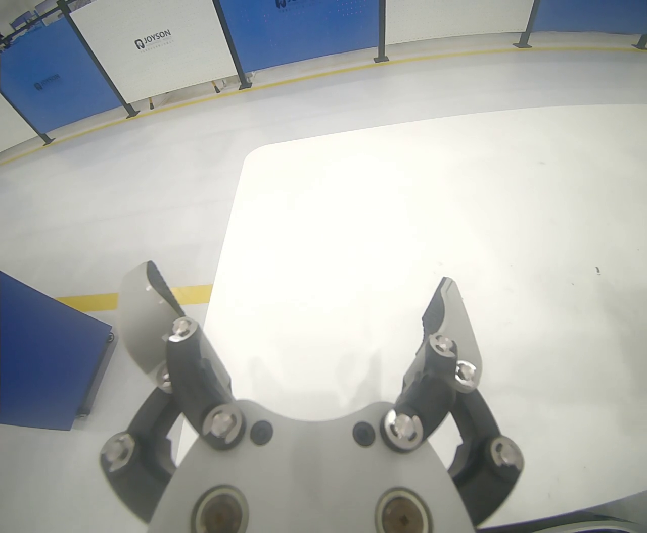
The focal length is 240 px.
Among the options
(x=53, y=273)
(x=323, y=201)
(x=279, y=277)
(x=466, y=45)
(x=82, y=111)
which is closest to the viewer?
(x=279, y=277)

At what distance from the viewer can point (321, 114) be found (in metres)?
2.00

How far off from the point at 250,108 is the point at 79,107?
2.56 m

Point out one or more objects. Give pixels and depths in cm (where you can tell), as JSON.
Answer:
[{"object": "white table", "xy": [404, 201], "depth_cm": 37.3}, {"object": "blue block", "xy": [44, 364]}]

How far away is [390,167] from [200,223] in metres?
1.38

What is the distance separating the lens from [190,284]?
125.6 centimetres

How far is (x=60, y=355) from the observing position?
914mm

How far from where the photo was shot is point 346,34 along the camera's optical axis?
2247 mm

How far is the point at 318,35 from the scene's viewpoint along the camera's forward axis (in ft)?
7.43

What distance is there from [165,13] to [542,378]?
3500 millimetres

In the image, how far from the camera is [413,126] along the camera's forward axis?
1.587 ft

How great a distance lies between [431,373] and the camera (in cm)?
7.6

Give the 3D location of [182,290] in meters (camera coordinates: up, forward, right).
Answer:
(-0.127, 1.241, -0.682)

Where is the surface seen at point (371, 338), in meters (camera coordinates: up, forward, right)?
(-0.080, 0.265, 0.063)

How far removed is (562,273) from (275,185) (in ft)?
1.43

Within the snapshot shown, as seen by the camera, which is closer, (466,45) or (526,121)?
(526,121)

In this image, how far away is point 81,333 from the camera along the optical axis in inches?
39.57

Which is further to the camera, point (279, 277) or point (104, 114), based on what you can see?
point (104, 114)
